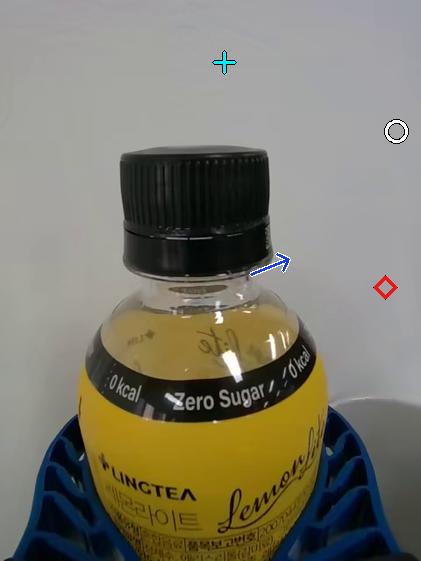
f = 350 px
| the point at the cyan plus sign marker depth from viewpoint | 24 cm |
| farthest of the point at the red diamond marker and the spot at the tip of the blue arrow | the point at the red diamond marker |
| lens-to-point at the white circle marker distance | 29 cm |
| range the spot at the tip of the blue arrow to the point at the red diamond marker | 13 cm |
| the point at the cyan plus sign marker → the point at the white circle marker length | 16 cm |
